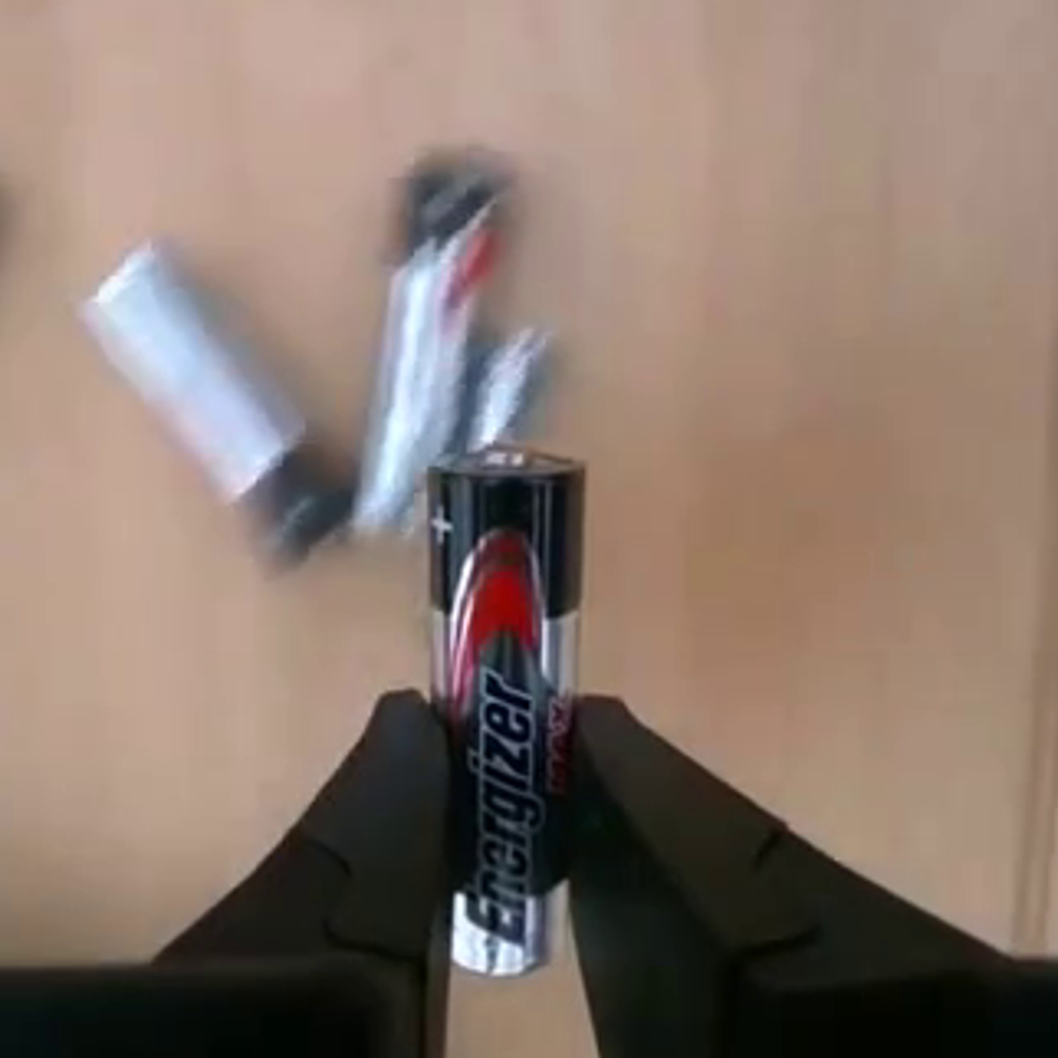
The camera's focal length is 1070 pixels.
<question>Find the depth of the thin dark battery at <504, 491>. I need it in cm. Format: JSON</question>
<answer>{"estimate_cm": 8.8}</answer>
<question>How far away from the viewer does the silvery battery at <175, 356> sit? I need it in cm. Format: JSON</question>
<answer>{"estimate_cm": 16.5}</answer>
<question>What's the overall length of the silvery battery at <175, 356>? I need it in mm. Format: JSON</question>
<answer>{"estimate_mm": 52}</answer>
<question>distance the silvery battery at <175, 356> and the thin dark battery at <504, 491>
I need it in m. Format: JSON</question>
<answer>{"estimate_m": 0.093}</answer>
